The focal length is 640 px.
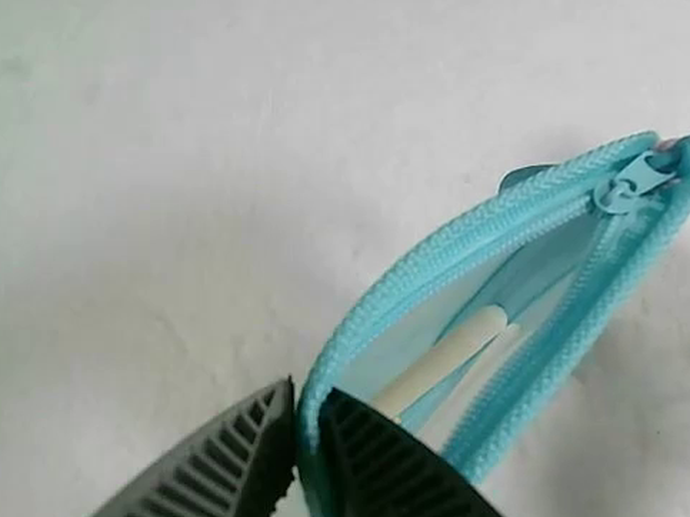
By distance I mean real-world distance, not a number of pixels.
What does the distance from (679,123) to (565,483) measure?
23.5cm

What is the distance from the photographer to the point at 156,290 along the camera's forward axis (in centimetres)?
35.2

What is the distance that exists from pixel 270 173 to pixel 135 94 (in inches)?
4.06

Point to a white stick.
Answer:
(442,364)

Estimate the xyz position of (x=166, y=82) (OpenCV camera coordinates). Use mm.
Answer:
(-113, -112, 408)

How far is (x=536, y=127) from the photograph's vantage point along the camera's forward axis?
402mm

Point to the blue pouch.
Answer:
(476,244)

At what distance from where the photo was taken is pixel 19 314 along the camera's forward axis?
1.129 feet

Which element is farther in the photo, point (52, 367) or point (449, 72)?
point (449, 72)

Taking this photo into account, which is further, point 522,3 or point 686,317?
point 522,3

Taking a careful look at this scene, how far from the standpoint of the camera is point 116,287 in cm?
35.2

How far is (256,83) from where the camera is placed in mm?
410

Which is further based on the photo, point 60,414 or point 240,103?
point 240,103

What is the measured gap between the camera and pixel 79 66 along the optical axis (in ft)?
1.348

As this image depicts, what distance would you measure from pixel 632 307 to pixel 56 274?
0.317 meters

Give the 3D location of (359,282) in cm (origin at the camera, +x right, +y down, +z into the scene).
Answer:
(0.8, 1.3, 35.8)

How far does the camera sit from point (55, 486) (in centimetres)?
31.0

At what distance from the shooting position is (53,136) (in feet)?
1.278

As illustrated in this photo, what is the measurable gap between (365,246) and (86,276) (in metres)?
0.155
